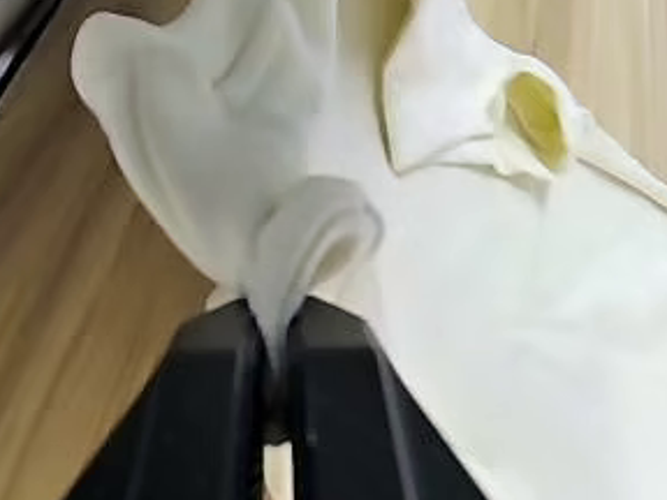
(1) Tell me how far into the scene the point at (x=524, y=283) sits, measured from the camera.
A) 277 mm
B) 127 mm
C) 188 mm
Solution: A
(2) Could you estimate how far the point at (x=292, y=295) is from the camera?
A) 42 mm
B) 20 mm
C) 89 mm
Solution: C
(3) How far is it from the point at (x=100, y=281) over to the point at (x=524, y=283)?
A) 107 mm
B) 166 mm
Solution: B
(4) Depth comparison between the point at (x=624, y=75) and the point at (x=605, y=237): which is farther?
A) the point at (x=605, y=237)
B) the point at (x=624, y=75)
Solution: B
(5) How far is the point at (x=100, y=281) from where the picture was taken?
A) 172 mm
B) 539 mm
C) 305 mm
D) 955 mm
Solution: A
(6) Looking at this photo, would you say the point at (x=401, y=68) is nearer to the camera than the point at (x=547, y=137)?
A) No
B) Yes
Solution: B
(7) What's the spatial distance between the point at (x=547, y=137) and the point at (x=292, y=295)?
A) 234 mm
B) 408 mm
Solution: A
